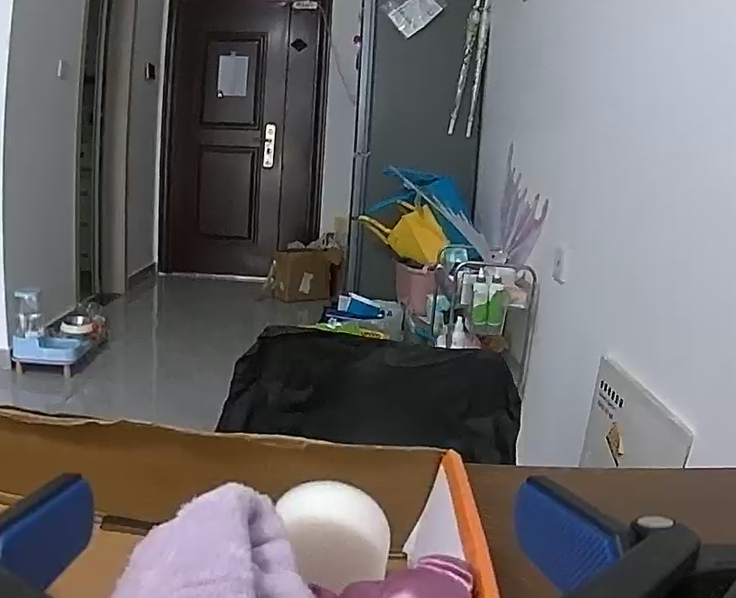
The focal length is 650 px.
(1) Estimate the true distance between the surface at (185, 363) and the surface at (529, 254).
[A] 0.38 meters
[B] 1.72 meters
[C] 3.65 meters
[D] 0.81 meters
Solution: B
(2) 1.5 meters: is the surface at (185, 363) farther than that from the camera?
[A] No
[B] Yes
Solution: B
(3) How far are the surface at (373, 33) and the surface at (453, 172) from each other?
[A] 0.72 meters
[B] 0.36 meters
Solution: A
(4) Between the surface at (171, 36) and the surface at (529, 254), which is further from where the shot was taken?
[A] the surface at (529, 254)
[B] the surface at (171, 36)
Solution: B
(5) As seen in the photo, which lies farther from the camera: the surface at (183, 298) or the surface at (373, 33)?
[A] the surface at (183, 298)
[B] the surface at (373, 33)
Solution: A
